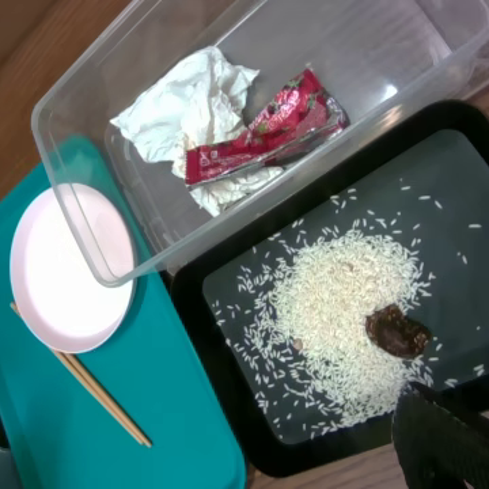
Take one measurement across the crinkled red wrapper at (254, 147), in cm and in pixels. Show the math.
True size ≈ 12.1 cm
Opposite edges: (201, 184), (329, 96)
Apparent size = √((329 - 201)² + (184 - 96)²) = 155 px
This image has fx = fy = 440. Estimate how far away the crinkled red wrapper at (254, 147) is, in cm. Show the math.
Depth = focal length · true size / apparent size = 440 · 12.1 / 155 = 34.3 cm
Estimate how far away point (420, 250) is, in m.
0.322
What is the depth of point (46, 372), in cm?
53.0
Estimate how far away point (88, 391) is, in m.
0.494
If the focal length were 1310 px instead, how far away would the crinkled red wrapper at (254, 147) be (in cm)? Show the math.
Depth = focal length · true size / apparent size = 1310 · 12.1 / 155 = 102.3 cm
